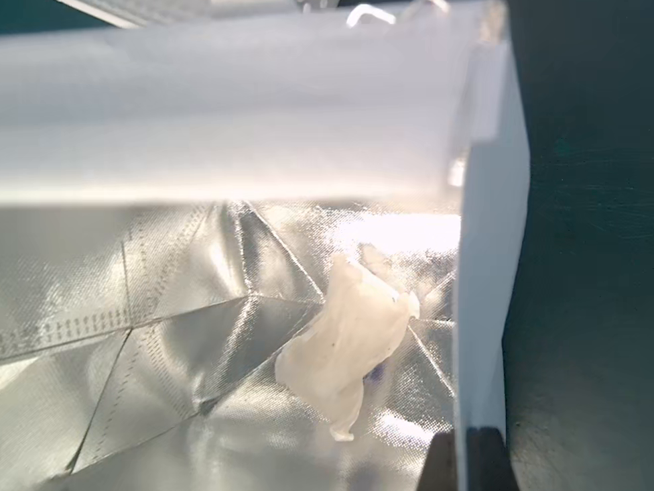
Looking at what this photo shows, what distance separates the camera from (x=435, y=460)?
3.31 inches

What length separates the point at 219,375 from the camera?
37.4 centimetres

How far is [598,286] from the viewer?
275 mm

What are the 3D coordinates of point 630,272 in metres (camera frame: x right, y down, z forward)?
(0.203, 0.018, 0.266)

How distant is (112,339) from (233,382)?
0.269 ft

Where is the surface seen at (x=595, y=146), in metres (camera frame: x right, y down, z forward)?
(0.190, -0.066, 0.282)

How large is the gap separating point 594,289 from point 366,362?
0.167 m

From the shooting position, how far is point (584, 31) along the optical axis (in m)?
0.290

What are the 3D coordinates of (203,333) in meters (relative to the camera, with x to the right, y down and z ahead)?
(-0.085, 0.059, 0.377)

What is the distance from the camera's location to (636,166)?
0.268m

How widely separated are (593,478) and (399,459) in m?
0.129

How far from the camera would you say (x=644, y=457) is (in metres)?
0.255

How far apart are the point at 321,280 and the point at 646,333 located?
230 millimetres

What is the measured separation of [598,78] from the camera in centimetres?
28.4

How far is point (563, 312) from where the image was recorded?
28.4cm

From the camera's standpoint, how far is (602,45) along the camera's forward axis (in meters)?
0.284
